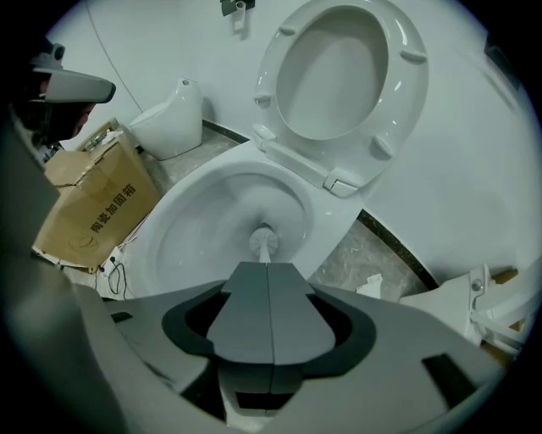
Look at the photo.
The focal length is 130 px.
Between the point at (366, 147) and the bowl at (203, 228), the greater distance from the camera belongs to the bowl at (203, 228).
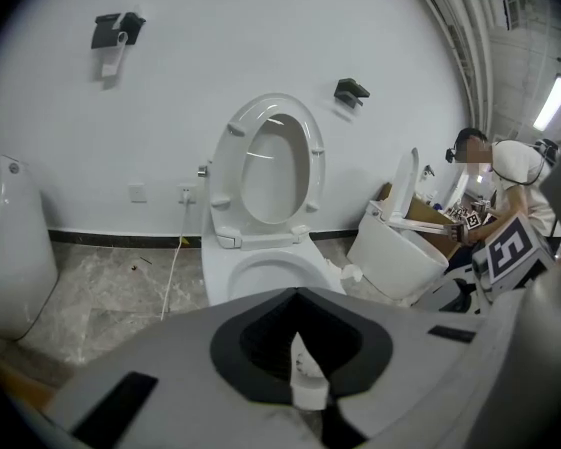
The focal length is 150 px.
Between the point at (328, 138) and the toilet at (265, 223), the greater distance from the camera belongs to the point at (328, 138).
